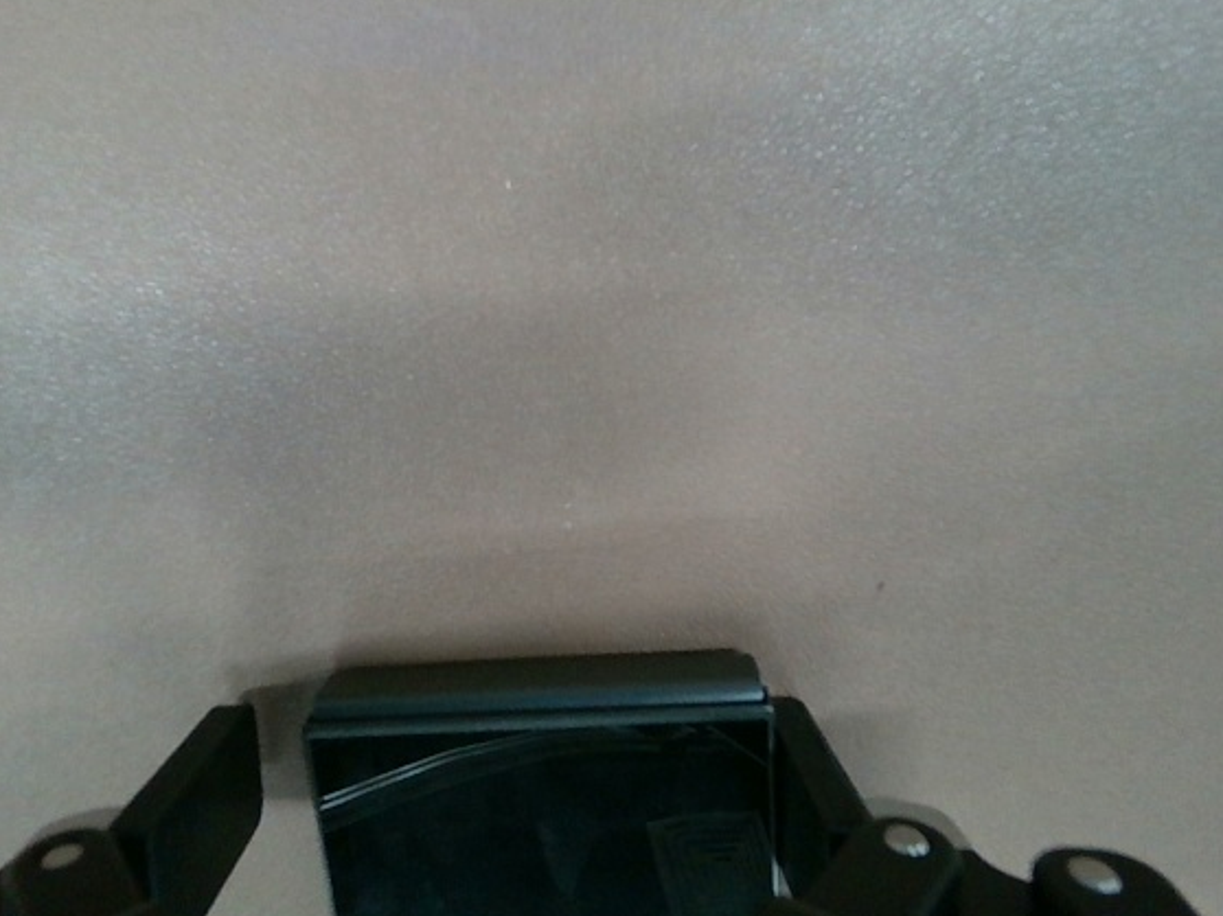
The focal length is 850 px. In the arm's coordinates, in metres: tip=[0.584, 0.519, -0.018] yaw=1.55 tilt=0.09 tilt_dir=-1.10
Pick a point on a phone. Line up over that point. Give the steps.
Phone: at (540, 800)
Spot straight below the gripper: (508, 717)
Offset right in the image ≈ 0.011 m
Offset up in the image ≈ 0.008 m, after correcting for the viewing angle (in raw pixels, the point is below the landing spot)
Image right, in the arm's axes = (cos(yaw), sin(yaw)) = (cos(1.55), sin(1.55)) = (0.021, 1.000)
Image up, in the arm's axes = (-sin(yaw), cos(yaw)) = (-1.000, 0.021)
Move = offset right · image right + offset up · image up = 0.011 · (0.021, 1.000) + 0.008 · (-1.000, 0.021) = (-0.008, 0.011) m
New position = tip + move = (0.584, 0.519) + (-0.008, 0.011) = (0.576, 0.530) m
Length of the move = √((-0.008)² + 0.011²) = 0.014 m
Lined up to begin with (within 0.02 m)? 0.014 < 0.02, so yes
